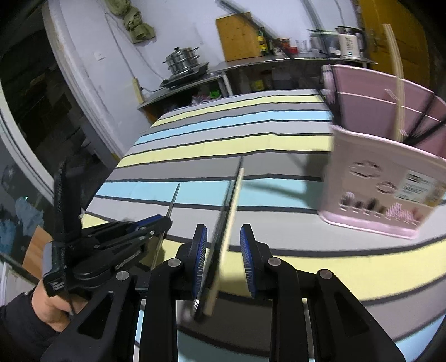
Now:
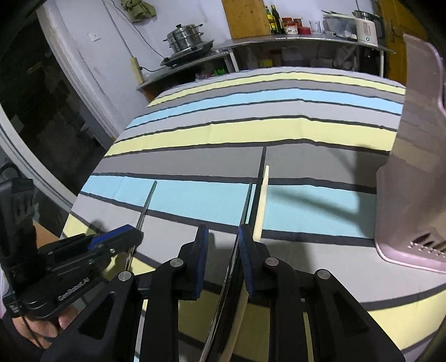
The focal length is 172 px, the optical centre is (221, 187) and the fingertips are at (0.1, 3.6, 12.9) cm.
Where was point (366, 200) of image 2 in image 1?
[311, 185]
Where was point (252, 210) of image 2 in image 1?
[231, 196]
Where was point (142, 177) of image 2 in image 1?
[153, 181]
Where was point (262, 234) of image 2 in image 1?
[236, 209]
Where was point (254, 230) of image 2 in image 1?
[231, 206]
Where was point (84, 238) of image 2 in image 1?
[119, 224]
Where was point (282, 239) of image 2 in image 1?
[249, 211]
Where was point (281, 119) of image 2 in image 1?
[256, 136]
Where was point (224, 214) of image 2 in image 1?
[212, 199]
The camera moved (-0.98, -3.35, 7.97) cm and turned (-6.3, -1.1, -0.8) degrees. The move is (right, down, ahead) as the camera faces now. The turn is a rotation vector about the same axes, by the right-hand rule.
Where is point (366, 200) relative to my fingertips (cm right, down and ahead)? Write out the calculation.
In image 1: (311, 185)
Lens distortion: too large to triangulate
Depth ≈ 11.1 cm
Right of the camera ≈ 12.7 cm
Down from the camera ≈ 1.2 cm
From the fingertips = (right, down, depth) − fingertips = (12.7, 1.2, 11.1) − (0.1, 3.6, 12.9) = (12.6, -2.4, -1.8) cm
Between the fingers? no
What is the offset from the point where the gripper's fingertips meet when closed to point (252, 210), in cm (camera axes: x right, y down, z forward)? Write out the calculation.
In image 1: (231, 196)
Lens distortion: small
Corrected for the turn = (231, 196) rotated by (6.3, 1.1, 0.8) degrees = (234, 177)
Shift in y = 177 − 210 = -33 px
Pixels from centre = 177 − 187 = -10 px
Depth = (focal length × move down − pixels from centre × move ahead) / shift = (172 × (-3.35) − (-10) × 7.97) / (-33) = (-576.2 − (-79.7)) / (-33) = -496.5 / (-33) = 15.0 cm
Right of the camera = (x − centre x) × depth / focal length = (252 − 221) × 15.0 / 172 = 2.7 cm
Down from the camera = (y − centre y) × depth / focal length = (210 − 187) × 15.0 / 172 = 2.0 cm
From the fingertips = (right, down, depth) − fingertips = (2.7, 2.0, 15.0) − (0.1, 3.6, 12.9) = (2.6, -1.6, 2.1) cm
Between the fingers? no
